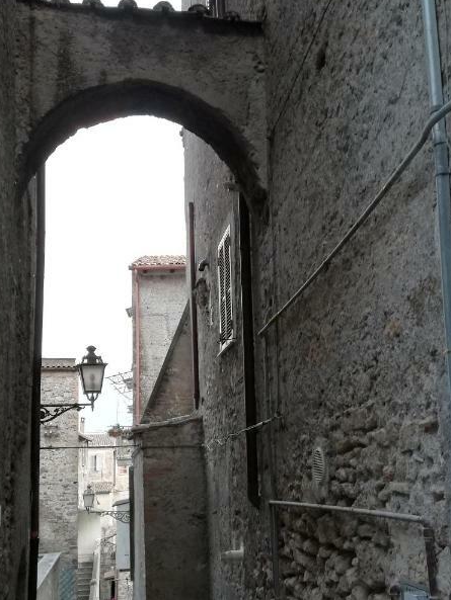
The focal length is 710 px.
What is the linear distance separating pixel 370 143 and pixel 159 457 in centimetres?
637

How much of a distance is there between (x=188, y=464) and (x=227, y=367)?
2.24 meters

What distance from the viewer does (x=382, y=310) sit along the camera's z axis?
324 centimetres

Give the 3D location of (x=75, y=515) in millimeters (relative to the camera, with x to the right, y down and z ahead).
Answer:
(-4872, 7003, 22667)

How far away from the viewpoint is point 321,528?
4000 millimetres

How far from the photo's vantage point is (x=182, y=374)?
34.9 feet

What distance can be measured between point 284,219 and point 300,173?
44cm

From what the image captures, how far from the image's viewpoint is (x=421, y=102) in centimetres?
292

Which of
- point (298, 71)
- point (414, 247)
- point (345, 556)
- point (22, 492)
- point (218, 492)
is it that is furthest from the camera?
point (218, 492)

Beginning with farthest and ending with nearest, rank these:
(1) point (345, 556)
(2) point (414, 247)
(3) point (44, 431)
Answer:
(3) point (44, 431)
(1) point (345, 556)
(2) point (414, 247)

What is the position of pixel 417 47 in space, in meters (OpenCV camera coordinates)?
(0.79, -1.04, 3.00)

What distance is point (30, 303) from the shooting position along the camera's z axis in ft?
22.7

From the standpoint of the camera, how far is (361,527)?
3.42 meters

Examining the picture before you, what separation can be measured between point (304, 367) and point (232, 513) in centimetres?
319

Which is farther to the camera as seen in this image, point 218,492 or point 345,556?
point 218,492

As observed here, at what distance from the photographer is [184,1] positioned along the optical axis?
37.6 feet

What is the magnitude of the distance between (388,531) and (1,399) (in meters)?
2.62

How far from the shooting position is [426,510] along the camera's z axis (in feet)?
8.89

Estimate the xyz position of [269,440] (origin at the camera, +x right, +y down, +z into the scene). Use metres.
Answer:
(0.33, 1.06, 5.24)

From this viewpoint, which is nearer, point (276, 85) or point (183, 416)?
point (276, 85)

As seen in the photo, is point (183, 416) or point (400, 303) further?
point (183, 416)

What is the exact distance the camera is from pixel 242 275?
5890 millimetres

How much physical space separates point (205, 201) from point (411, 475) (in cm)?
671
